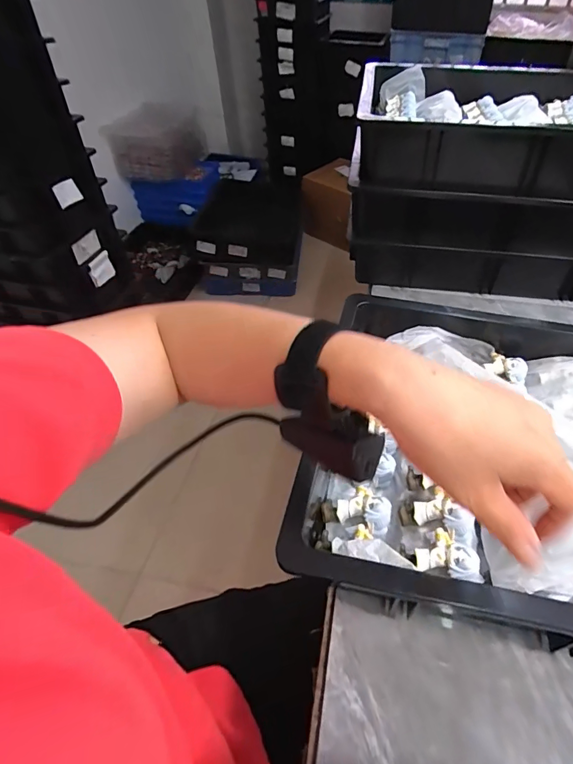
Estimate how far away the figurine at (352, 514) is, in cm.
38.3
